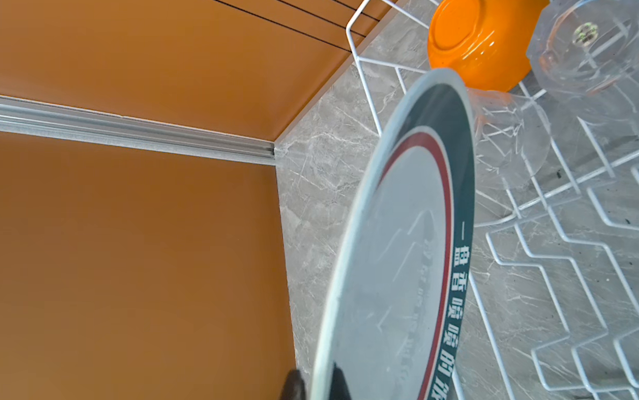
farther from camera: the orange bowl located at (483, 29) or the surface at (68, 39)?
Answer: surface at (68, 39)
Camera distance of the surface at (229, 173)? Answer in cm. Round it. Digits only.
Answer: 80
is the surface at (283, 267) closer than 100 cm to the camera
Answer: Yep.
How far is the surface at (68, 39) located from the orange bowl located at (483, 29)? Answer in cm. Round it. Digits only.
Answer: 56
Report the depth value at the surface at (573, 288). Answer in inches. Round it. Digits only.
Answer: 12
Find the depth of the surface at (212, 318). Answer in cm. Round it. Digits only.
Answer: 68
